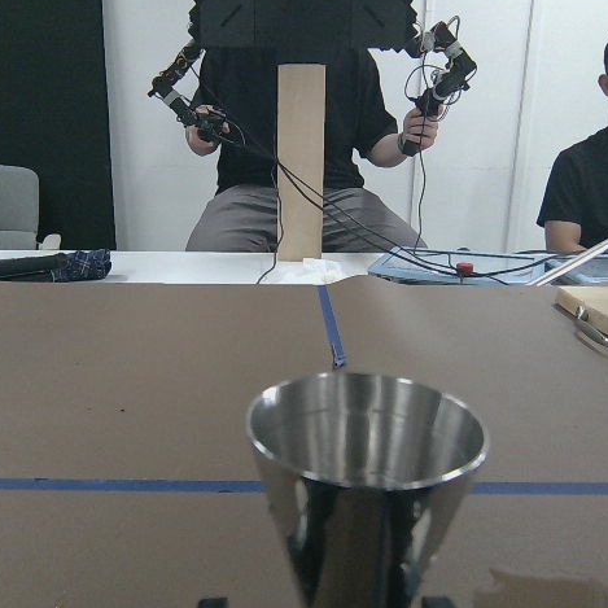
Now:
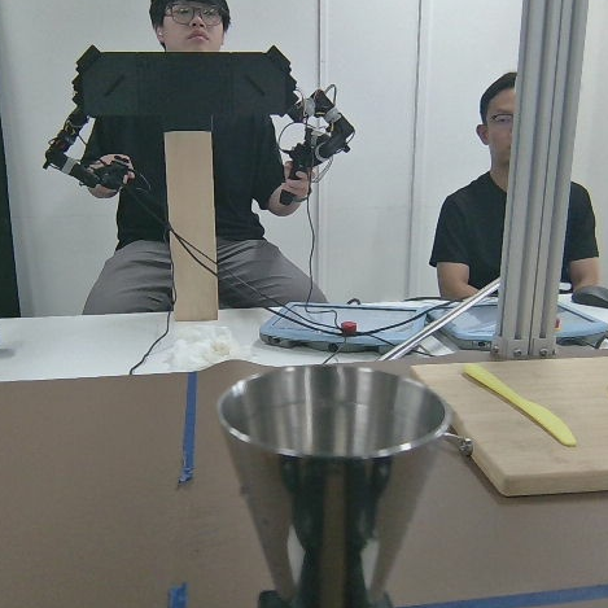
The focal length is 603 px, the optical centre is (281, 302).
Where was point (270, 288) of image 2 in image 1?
[373, 235]
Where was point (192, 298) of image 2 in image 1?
[296, 238]
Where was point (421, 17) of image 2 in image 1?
out of view
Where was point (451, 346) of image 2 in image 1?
hidden
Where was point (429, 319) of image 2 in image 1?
[549, 267]
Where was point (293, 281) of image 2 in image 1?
[397, 230]
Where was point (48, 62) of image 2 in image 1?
[152, 11]
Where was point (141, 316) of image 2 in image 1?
[244, 255]
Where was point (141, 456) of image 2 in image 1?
[288, 346]
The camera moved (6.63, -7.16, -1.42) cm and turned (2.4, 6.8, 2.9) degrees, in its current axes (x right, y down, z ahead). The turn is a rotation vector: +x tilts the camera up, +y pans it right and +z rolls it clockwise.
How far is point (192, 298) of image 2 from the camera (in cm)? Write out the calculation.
Match in image 1: (296, 238)
Lens distortion: small
With the camera's turn undone = (296, 238) rotated by (-2.4, -6.8, -2.9) degrees = (222, 264)
Shift in y = 264 - 298 = -34 px
Pixels from centre = 264 - 302 = -38 px
Depth = (focal length * move down - pixels from centre * move ahead) / shift = (603 * (-7.16) - (-38) * (-1.42)) / (-34) = (-4317.48 - 53.96) / (-34) = -4371.44 / (-34) = 128.6 cm
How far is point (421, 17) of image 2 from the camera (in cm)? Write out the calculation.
Match in image 1: out of view, so can't triangulate
Estimated depth ≈ 246.3 cm
